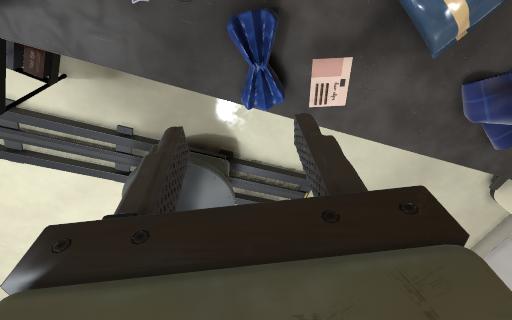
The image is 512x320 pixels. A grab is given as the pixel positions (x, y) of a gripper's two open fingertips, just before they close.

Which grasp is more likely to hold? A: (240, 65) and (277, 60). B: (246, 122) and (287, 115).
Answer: A

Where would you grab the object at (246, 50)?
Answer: [[235, 66], [281, 57]]

